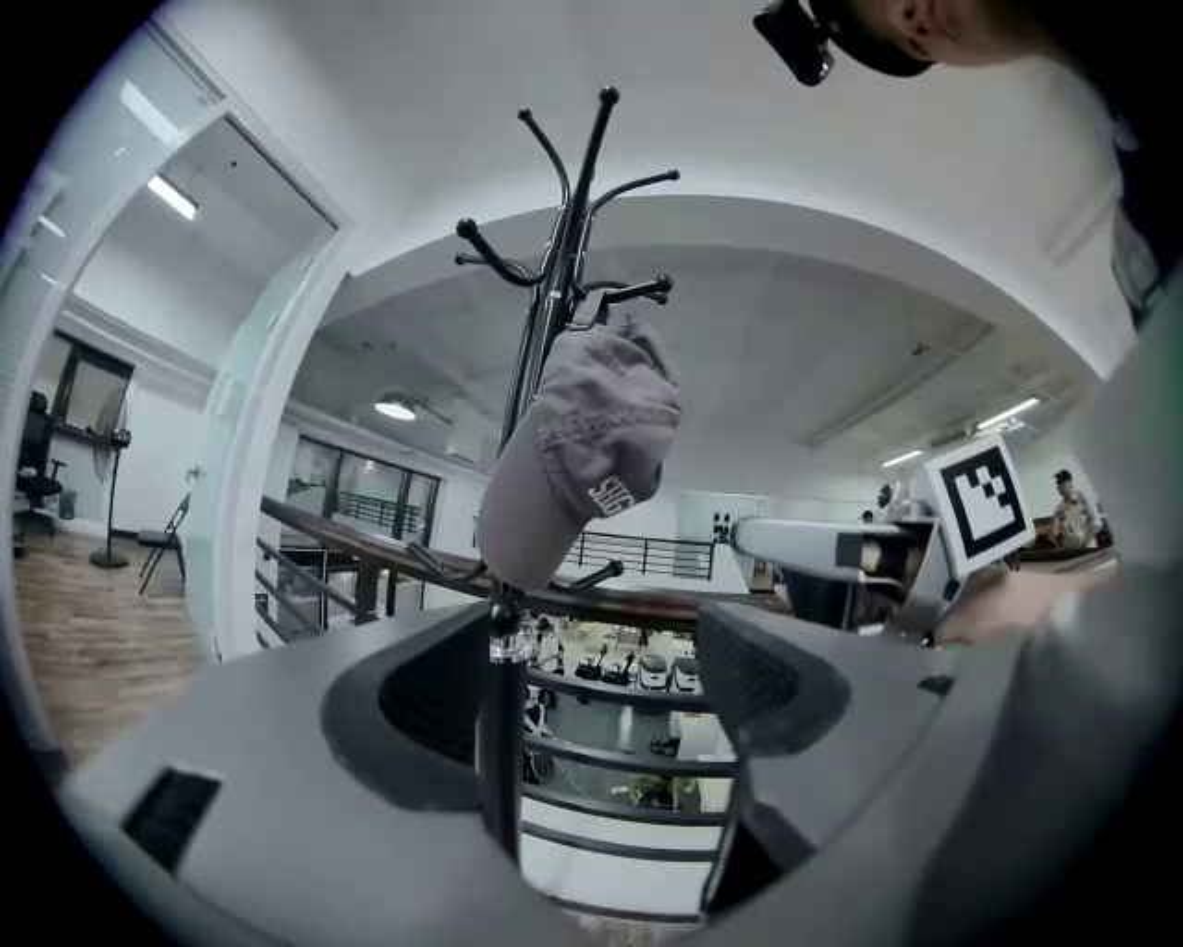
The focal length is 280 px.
Farther one, the rack at pixel 557,280 or the cap at pixel 577,454?
Answer:
the rack
How much is the width of the cap at pixel 577,454?
Answer:
11.3 centimeters
Q: distance between the cap at pixel 577,454 and the rack at pixel 557,280?
Answer:
22.8 centimeters
